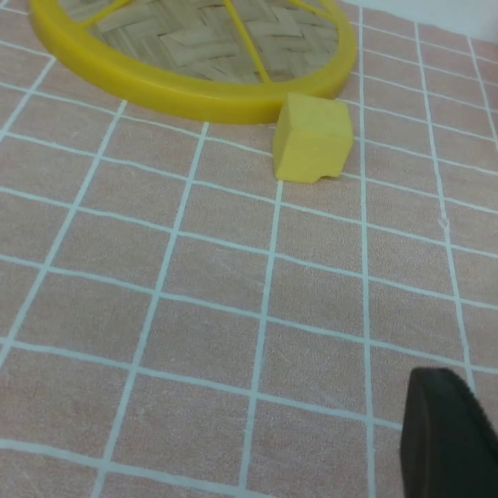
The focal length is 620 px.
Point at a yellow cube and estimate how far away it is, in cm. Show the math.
Pixel: (313, 130)
Edge pixels: (305, 183), (320, 98)
Span in the image = √((320 - 305)² + (183 - 98)²) = 86 px
Real span ≈ 4.7 cm
Depth = focal length · real span / span in the image = 620 · 4.7 / 86 = 33.9 cm
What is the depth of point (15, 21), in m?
0.383
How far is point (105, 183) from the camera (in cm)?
30.7
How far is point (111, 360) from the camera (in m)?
0.240
